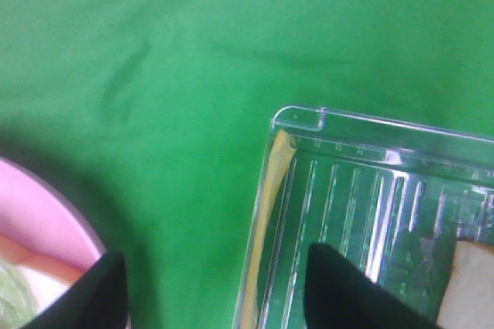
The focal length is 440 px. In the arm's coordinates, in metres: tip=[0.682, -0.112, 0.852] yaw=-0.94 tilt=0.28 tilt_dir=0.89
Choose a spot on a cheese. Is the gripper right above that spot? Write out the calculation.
Cheese: at (260, 234)
Where the gripper would land: (219, 203)
Error right in the picture ≈ 0.022 m
Error up in the picture ≈ -0.015 m
Picture right, in the arm's axes = (cos(yaw), sin(yaw)) = (cos(-0.94), sin(-0.94)) = (0.590, -0.808)
Picture up, in the arm's axes = (-sin(yaw), cos(yaw)) = (0.808, 0.590)
Move = error right × picture right + error up × picture up = 0.022 × (0.590, -0.808) + (-0.015) × (0.808, 0.590) = (0.001, -0.027) m
New position = tip + move = (0.682, -0.112) + (0.001, -0.027) = (0.683, -0.139) m
Distance to move = √(0.001² + (-0.027)²) = 0.027 m
Lined up (within 0.02 m)? 0.027 ≥ 0.02, so no
